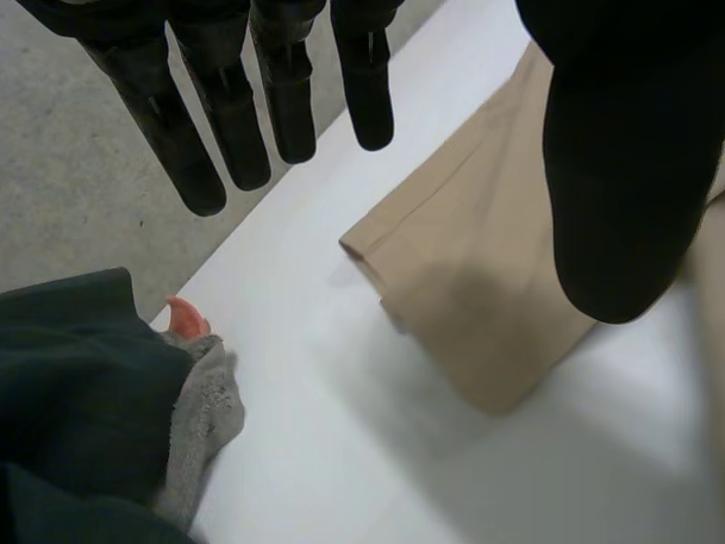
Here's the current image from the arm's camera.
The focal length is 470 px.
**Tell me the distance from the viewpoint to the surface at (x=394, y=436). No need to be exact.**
10 in or so.

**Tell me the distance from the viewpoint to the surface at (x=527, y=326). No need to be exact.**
9 in or so.

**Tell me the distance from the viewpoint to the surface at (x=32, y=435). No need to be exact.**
11 in or so.

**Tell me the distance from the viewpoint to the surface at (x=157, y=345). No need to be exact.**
14 in or so.

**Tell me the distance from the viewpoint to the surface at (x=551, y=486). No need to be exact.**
7 in or so.

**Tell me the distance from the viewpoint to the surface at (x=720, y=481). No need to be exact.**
6 in or so.

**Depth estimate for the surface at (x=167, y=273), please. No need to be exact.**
Roughly 26 in.

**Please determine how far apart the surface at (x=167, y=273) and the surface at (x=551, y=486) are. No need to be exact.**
~24 in

